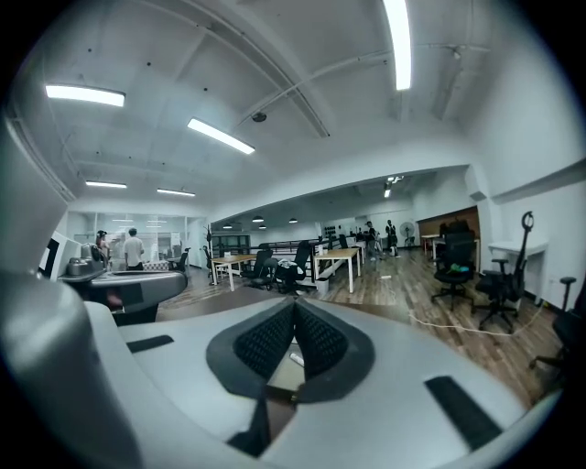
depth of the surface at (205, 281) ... 3.74 m
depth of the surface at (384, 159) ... 2.04 m
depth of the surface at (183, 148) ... 2.54 m
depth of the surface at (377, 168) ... 2.11 m
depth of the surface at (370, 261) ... 4.49 m
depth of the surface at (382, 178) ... 2.13 m
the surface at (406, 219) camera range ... 4.51 m
